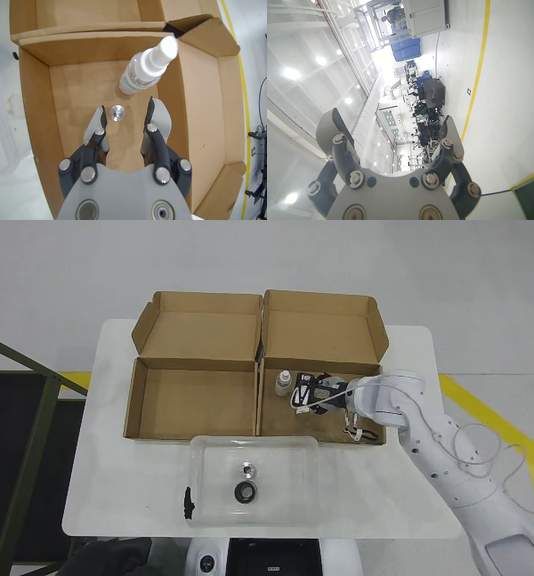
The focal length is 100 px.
Query: I need the actual distance from the white cap at (144, 72) to the small silver disc at (117, 113), not the on-screen one. (Unit: centimeters) Roughly is fine. Number only.
Result: 12
Query: What's farther from the viewpoint: the white cap at (144, 72) or the small silver disc at (117, 113)?
Result: small silver disc
Query: How far is pixel (74, 124) from me, looking through this camera? (Unit: centimeters) Roughly is fine. Number only.
Result: 18
Query: distance from camera to pixel (56, 36)? (Unit: centimeters) Roughly is fine. Number only.
Result: 12
